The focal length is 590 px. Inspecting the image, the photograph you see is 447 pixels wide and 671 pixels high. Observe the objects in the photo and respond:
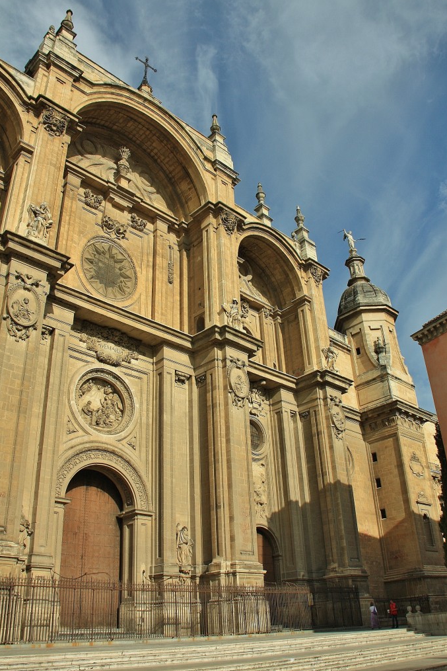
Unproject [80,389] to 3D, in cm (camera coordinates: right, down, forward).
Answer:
(-429, 161, 1769)

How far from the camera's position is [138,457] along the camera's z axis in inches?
719

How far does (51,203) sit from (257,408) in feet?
36.4

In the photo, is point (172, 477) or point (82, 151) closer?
point (172, 477)

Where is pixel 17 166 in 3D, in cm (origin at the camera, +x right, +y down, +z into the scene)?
(-612, -501, 1748)

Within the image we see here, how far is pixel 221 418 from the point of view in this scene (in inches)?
746

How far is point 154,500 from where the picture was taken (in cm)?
1782

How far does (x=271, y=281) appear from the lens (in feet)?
91.4

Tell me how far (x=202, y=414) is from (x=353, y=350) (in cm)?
1571

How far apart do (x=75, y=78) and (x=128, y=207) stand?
15.3 feet

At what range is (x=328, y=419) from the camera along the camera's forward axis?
924 inches

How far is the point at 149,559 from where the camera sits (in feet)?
55.8

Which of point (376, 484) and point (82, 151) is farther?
point (376, 484)

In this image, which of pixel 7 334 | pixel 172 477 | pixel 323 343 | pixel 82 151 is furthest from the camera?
pixel 323 343

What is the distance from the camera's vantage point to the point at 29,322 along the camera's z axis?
584 inches

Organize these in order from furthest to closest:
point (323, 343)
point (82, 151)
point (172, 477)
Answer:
point (323, 343) > point (82, 151) > point (172, 477)

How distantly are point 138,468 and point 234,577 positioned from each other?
4.25 metres

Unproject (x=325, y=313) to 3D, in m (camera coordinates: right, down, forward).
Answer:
(4.72, -1.01, 27.28)

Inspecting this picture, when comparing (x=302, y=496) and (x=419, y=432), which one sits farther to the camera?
(x=419, y=432)

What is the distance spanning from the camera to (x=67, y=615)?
14.6m

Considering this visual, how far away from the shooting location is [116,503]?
17727 millimetres

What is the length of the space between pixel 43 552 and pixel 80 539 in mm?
2329

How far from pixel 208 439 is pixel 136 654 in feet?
29.3
